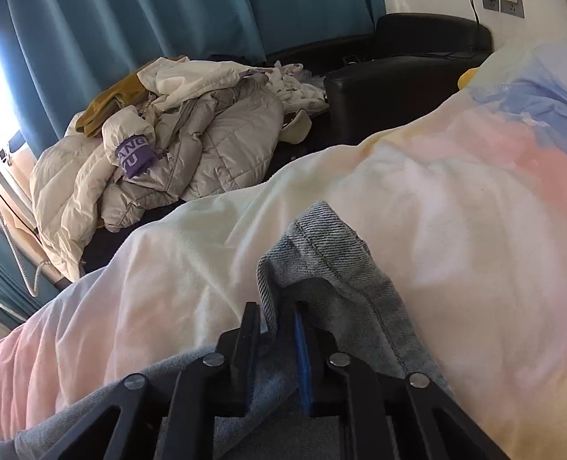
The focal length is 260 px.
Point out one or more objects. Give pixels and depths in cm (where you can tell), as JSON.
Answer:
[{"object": "mustard cloth", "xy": [113, 99], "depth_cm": 53.5}, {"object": "black seat", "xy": [408, 70], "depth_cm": 47.0}, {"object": "wall socket", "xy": [513, 7]}]

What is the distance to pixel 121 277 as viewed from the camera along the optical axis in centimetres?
19.2

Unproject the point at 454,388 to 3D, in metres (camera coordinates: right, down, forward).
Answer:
(0.102, 0.091, 0.108)

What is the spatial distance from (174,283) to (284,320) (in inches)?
3.86

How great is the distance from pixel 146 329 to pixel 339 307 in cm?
13.6

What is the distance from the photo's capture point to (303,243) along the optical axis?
0.394 ft

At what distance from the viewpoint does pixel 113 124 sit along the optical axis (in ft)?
1.694

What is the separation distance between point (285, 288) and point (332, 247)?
0.031m

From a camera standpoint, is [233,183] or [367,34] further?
[367,34]

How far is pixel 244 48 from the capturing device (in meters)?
0.887

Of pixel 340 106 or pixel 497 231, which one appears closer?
pixel 497 231

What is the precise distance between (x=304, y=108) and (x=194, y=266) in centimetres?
67.3

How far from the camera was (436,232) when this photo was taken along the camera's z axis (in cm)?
16.2

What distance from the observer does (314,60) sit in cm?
98.1

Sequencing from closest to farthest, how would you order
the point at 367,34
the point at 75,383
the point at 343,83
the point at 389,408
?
the point at 389,408 < the point at 75,383 < the point at 343,83 < the point at 367,34

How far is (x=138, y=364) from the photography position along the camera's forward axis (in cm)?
14.3

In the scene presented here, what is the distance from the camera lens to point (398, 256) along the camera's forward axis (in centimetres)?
16.3

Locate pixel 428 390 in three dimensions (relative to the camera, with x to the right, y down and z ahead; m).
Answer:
(0.045, 0.048, 0.060)
